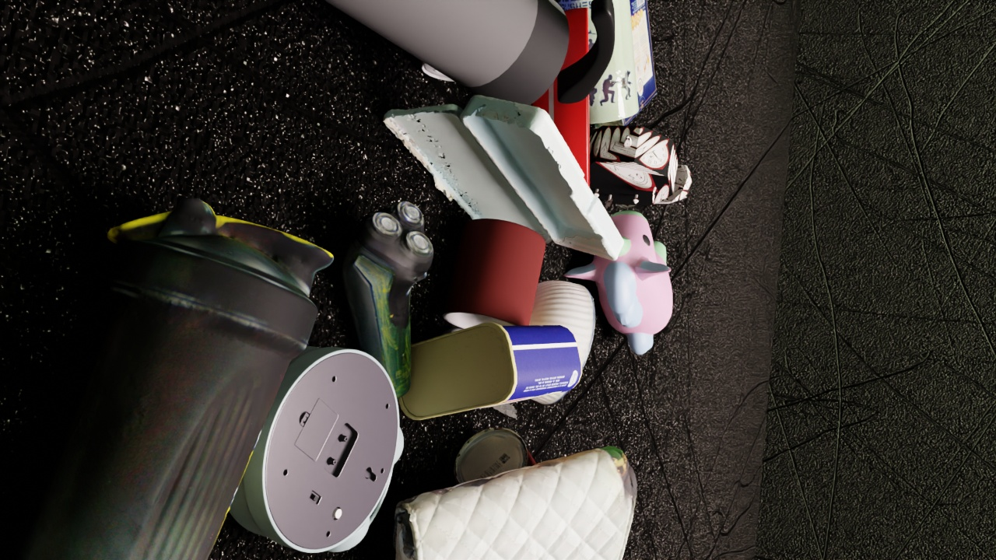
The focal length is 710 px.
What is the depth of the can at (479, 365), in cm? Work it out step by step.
Edge pixels: (399, 399), (581, 364)
Real span ≈ 14.2 cm
Span in the image = √((581 − 399)² + (399 − 364)²) = 185 px
Depth = focal length × real span / span in the image = 710 × 14.2 / 185 = 54.5 cm
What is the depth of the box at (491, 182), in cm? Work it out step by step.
Edge pixels: (386, 114), (622, 252)
Real span ≈ 21.6 cm
Span in the image = √((622 − 386)² + (252 − 114)²) = 273 px
Depth = focal length × real span / span in the image = 710 × 21.6 / 273 = 56.2 cm
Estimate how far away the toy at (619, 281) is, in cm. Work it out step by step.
Edge pixels: (574, 268), (648, 350)
Real span ≈ 13.9 cm
Span in the image = √((648 − 574)² + (350 − 268)²) = 110 px
Depth = focal length × real span / span in the image = 710 × 13.9 / 110 = 89.7 cm
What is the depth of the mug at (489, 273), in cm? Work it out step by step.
Edge pixels: (485, 219), (461, 326)
Real span ≈ 9.6 cm
Span in the image = √((485 − 461)² + (326 − 219)²) = 110 px
Depth = focal length × real span / span in the image = 710 × 9.6 / 110 = 62.0 cm
